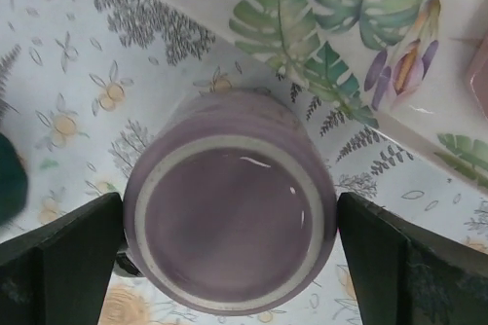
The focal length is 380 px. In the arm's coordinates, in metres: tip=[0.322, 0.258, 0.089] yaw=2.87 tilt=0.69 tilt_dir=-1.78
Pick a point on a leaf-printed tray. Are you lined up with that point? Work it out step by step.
Leaf-printed tray: at (369, 12)
Where the gripper would land if it went straight down: (227, 204)
Gap right in the picture ≈ 0.069 m
Gap up in the picture ≈ 0.083 m
Picture right, in the arm's axes = (cos(yaw), sin(yaw)) = (cos(2.87), sin(2.87)) = (-0.963, 0.268)
Picture up, in the arm's axes = (-sin(yaw), cos(yaw)) = (-0.268, -0.963)
Move = gap right * picture right + gap up * picture up = 0.069 * (-0.963, 0.268) + 0.083 * (-0.268, -0.963) = (-0.089, -0.061) m
Goal = tip + move = (0.322, 0.258) + (-0.089, -0.061) = (0.233, 0.197) m
Length of the move = sqrt((-0.089)^2 + (-0.061)^2) = 0.108 m
Lined up (within 0.02 m)? 0.108 >= 0.02, so no
